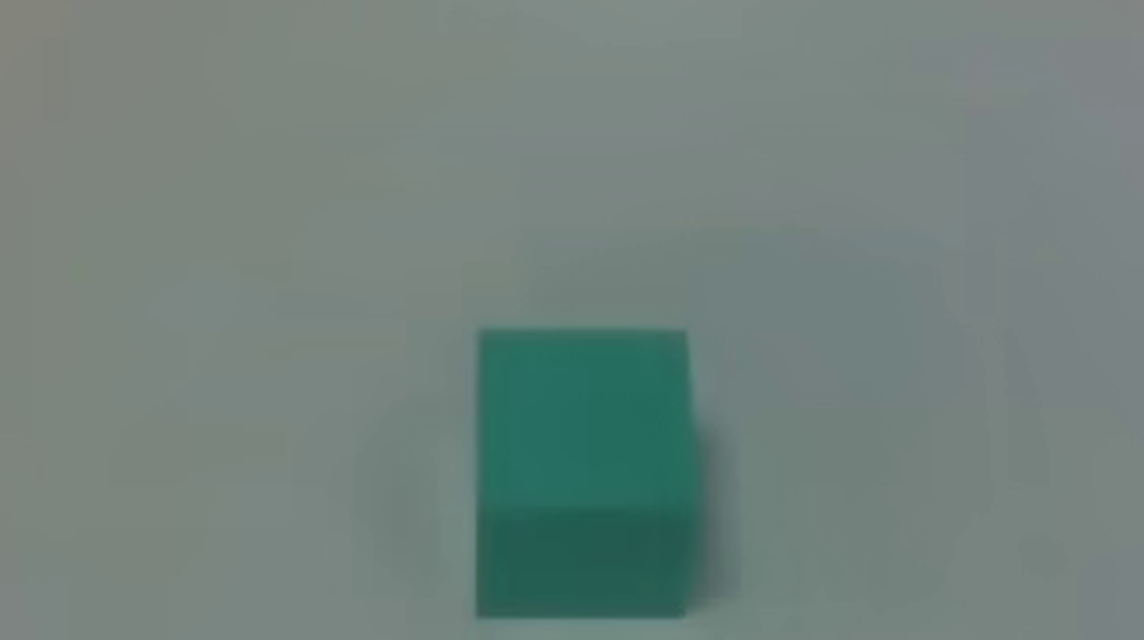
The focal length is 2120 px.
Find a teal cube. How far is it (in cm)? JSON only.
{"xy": [592, 456], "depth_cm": 38.7}
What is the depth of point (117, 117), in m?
0.484
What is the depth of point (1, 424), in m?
0.430
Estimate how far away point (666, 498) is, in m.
0.383
